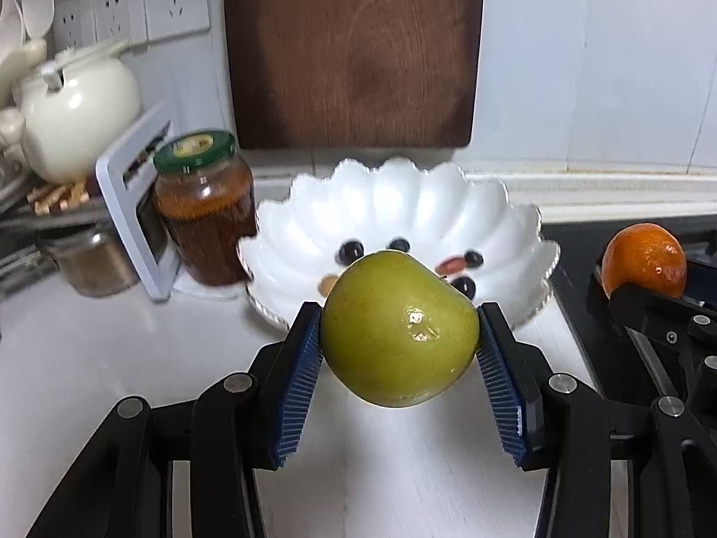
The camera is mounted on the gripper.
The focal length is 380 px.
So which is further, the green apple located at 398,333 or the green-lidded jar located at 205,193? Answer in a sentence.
Of the pair the green apple located at 398,333 and the green-lidded jar located at 205,193, the one farther out is the green-lidded jar.
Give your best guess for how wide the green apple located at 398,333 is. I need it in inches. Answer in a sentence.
The green apple located at 398,333 is approximately 1.7 in in width.
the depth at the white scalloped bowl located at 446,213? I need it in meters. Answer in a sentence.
The white scalloped bowl located at 446,213 appears at a camera distance of 0.441 m.
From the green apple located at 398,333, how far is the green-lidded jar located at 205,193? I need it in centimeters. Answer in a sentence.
The green apple located at 398,333 and the green-lidded jar located at 205,193 sit about 27.8 cm from each other.
